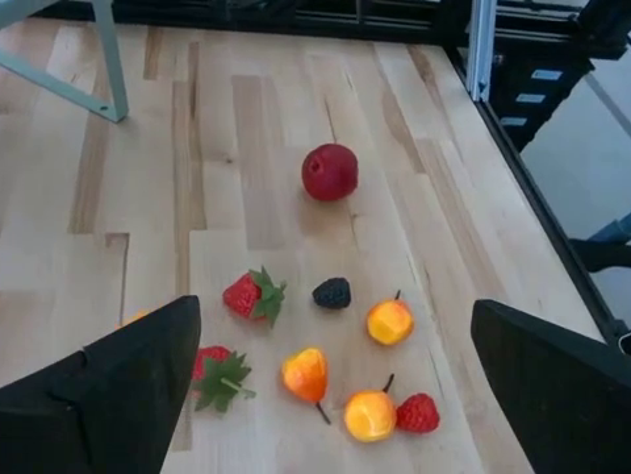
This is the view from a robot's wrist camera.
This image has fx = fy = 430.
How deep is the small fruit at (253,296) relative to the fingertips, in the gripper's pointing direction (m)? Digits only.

0.15

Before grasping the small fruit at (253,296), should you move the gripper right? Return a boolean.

false

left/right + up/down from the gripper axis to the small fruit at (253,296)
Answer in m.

0.04 left; 0.07 down

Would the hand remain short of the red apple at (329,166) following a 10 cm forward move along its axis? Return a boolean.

true

